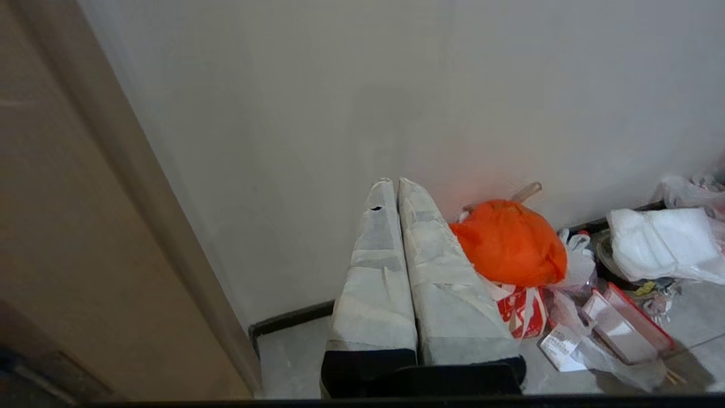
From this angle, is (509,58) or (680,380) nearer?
(509,58)

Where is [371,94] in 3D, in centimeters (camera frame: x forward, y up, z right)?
(57.7, 17.9, 1.3)

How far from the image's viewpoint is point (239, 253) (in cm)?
70.9

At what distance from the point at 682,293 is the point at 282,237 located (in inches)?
39.80

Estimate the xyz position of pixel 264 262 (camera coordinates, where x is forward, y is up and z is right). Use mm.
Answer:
(746, -105, -200)

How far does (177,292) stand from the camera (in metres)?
0.493

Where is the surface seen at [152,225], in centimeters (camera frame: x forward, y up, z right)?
(42.4, -1.8, -24.3)

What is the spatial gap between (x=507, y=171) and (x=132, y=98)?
0.695 metres

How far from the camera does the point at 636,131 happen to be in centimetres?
85.6

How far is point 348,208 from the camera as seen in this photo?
0.723m

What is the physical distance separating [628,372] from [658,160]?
1.814ft

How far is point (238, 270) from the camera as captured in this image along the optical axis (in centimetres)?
73.8

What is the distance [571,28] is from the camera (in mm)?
614

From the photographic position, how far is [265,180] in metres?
0.618

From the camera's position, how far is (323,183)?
2.166 ft

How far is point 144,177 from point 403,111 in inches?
15.55

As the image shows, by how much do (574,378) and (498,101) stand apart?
0.614 metres

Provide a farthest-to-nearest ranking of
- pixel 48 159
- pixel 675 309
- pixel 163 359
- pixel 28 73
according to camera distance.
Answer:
1. pixel 675 309
2. pixel 163 359
3. pixel 48 159
4. pixel 28 73

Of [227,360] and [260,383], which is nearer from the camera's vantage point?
[227,360]

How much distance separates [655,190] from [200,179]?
121.8 centimetres

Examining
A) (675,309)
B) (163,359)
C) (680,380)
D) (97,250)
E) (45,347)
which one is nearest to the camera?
(97,250)

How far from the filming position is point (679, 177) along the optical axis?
41.04 inches

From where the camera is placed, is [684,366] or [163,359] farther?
[684,366]
